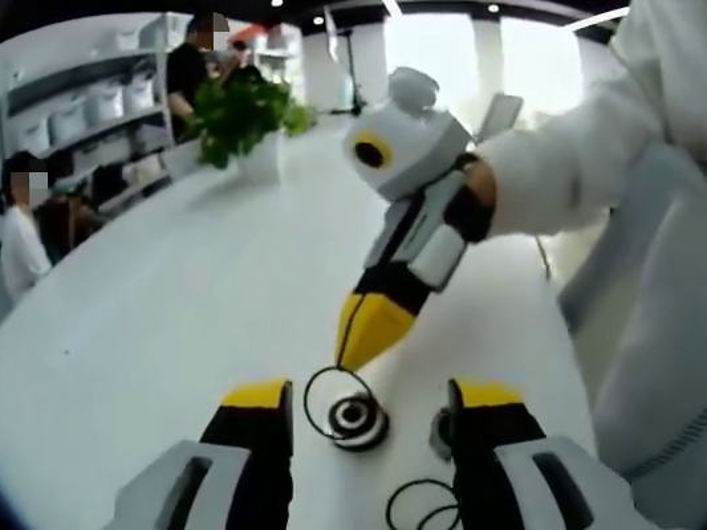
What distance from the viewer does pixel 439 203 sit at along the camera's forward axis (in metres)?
0.156

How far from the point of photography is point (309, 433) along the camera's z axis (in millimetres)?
168

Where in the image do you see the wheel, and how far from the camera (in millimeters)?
(358, 422), 156 millimeters

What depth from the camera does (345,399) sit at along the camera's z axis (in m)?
0.171

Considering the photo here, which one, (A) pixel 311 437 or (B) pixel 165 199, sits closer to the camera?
(A) pixel 311 437

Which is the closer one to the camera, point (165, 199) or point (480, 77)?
point (165, 199)

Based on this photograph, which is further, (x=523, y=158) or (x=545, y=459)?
(x=523, y=158)

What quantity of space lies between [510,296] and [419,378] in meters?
0.133

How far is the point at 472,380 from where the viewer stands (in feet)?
0.610

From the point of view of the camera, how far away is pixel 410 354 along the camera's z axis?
0.712 ft

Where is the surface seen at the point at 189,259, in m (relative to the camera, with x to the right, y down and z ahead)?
(-0.267, -0.007, 0.401)

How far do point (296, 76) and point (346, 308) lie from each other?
15.375ft

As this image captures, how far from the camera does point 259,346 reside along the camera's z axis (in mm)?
241

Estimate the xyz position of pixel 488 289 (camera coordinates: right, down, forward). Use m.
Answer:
(0.138, 0.027, 0.265)

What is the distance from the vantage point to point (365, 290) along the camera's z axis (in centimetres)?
17.8

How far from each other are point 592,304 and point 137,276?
62.5 cm

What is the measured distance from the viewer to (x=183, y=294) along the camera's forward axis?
1.049 ft
